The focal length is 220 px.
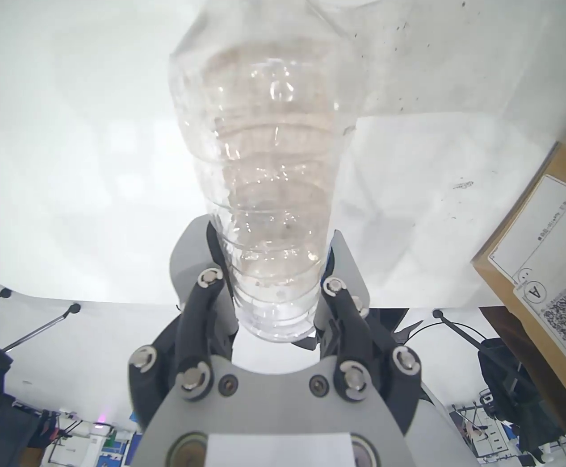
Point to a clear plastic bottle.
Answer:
(265, 154)

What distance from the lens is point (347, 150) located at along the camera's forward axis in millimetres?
121

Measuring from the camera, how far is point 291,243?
0.087 metres

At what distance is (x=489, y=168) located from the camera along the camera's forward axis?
13.1cm

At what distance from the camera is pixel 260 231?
8.3 cm

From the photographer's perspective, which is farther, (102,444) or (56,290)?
(102,444)

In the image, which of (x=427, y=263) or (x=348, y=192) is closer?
(x=348, y=192)

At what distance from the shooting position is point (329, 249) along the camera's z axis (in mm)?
110

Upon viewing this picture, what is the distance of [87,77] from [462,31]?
6.92 inches

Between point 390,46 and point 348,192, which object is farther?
point 348,192

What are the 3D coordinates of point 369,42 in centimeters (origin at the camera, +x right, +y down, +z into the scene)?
(3.8, -8.4, 9.0)

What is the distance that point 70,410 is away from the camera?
2.456 meters

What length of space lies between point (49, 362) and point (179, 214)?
2.831 m

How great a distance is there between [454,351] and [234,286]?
2.472 meters

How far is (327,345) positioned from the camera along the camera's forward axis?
0.083m

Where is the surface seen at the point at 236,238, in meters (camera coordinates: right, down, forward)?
(-0.019, 0.002, 0.087)

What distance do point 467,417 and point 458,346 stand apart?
1.648 metres

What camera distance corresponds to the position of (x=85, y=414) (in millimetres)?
2508
